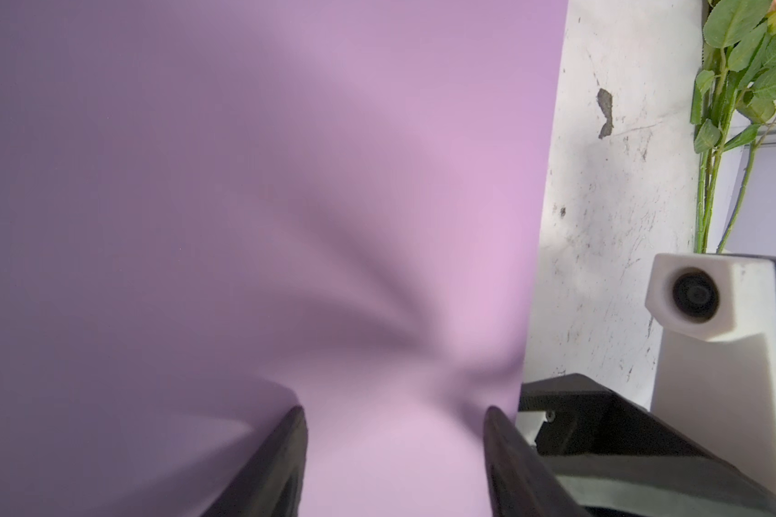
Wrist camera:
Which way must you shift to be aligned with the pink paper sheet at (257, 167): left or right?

left

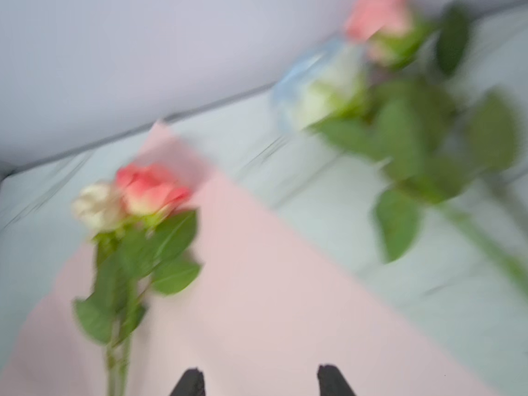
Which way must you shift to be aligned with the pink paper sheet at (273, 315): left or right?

right

